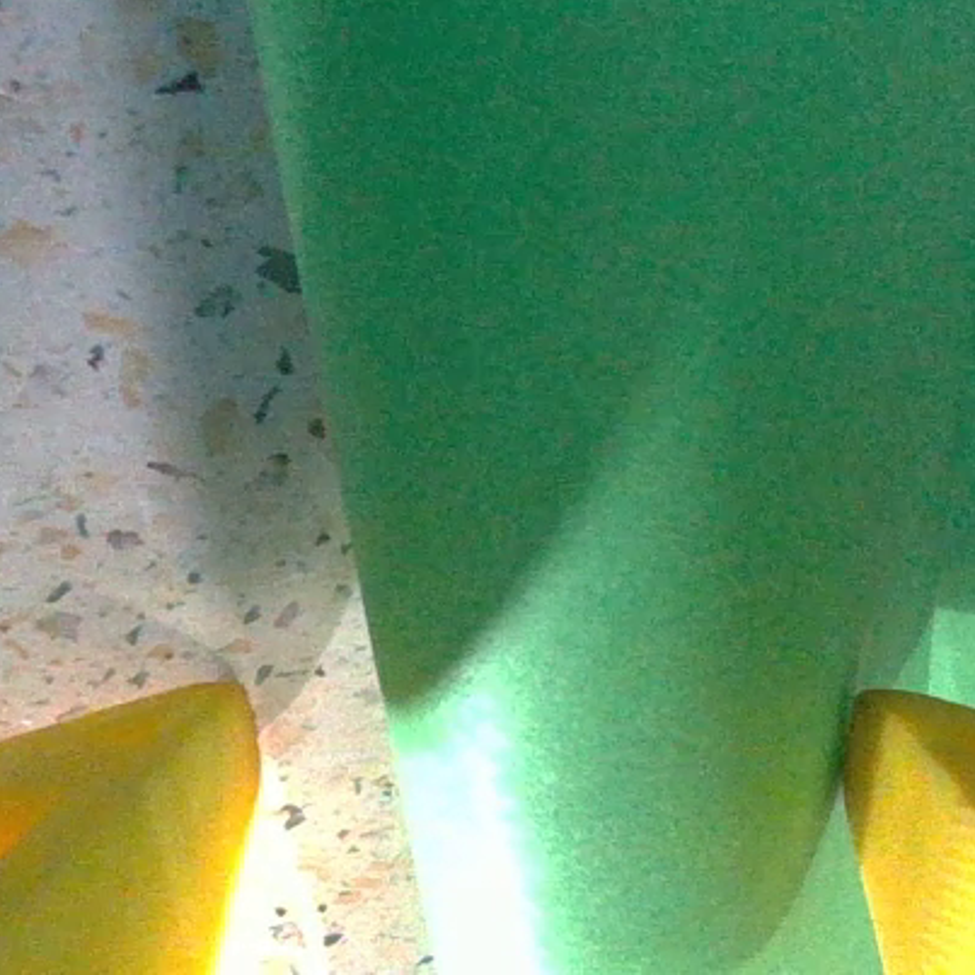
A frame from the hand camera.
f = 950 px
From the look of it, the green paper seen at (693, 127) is 6.6 cm from the camera.
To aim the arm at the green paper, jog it 1.0 cm to the right and 5.9 cm up.
